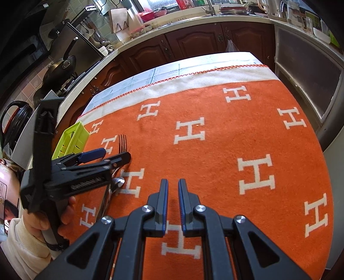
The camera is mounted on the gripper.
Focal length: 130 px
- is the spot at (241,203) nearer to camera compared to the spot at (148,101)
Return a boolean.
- True
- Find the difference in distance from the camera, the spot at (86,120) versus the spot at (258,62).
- 0.131 meters.
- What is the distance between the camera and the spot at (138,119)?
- 0.257 meters.
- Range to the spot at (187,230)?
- 0.066 meters.
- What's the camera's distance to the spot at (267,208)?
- 0.104 meters.
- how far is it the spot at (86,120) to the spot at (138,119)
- 0.257 meters.
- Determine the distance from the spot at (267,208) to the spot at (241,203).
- 0.033 meters.
